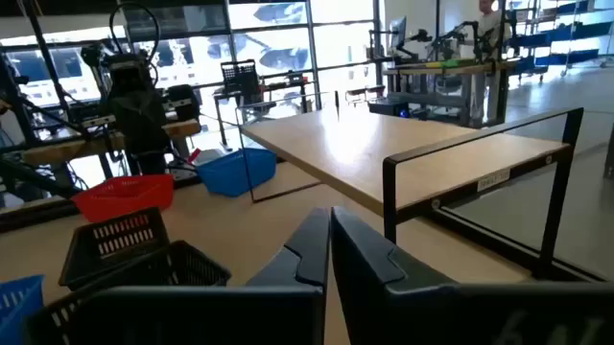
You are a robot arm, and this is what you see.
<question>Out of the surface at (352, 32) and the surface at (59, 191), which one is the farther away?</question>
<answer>Seen from the camera, of the surface at (352, 32) and the surface at (59, 191) the further one is the surface at (352, 32).</answer>
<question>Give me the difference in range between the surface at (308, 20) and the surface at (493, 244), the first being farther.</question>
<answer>Along the optical axis, the surface at (308, 20) lies beyond the surface at (493, 244) by 2.96 m.</answer>
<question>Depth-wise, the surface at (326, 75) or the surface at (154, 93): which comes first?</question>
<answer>Between the surface at (326, 75) and the surface at (154, 93), the one more in the foreground is the surface at (154, 93).</answer>
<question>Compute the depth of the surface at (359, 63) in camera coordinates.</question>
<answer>Seen from the camera, the surface at (359, 63) lies at a depth of 3.56 m.</answer>
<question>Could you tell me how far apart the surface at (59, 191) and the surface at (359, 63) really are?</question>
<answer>The vector from the surface at (59, 191) to the surface at (359, 63) has a length of 3.40 m.</answer>
